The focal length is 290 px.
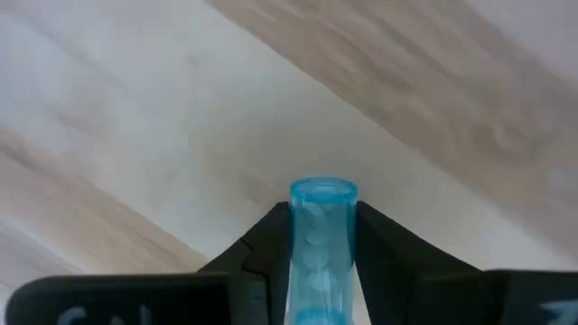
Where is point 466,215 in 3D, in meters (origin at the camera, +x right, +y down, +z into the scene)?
(0.064, 0.018, 0.107)

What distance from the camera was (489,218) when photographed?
0.106m

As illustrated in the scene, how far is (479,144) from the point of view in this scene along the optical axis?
10.0 centimetres

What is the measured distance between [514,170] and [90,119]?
158 millimetres

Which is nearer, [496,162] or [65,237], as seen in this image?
[496,162]

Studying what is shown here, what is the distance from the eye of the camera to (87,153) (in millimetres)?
118

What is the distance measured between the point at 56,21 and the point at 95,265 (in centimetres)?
10.2

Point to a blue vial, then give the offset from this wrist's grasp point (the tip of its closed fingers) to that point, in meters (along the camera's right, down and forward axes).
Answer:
(321,236), offset (0.000, 0.004, -0.014)

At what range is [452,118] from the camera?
0.099 meters

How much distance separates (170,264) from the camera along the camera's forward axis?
0.127 m

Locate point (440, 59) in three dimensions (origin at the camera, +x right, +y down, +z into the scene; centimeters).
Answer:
(4.8, -3.5, 9.5)

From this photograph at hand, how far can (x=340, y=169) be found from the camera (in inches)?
4.25

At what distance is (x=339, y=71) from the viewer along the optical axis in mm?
99

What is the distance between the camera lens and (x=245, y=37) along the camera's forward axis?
100 millimetres

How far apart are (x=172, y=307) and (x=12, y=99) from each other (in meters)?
0.132

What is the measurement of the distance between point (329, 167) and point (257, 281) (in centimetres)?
6.1

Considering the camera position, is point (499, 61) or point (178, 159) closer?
point (499, 61)

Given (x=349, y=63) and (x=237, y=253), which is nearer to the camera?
(x=237, y=253)
